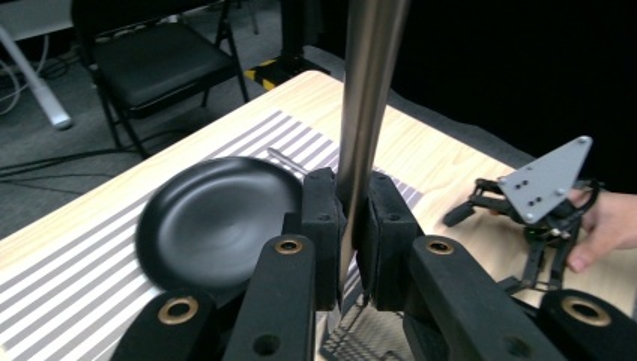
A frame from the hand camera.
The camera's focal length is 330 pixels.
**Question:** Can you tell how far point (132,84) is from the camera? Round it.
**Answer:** ~38 in

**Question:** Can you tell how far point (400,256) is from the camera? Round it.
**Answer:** ~3 in

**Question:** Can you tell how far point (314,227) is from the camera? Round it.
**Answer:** ~3 in

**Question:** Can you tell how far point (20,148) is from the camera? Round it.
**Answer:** ~54 in

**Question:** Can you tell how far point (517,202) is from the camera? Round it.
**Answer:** ~12 in

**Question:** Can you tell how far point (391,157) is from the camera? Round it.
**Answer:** ~20 in

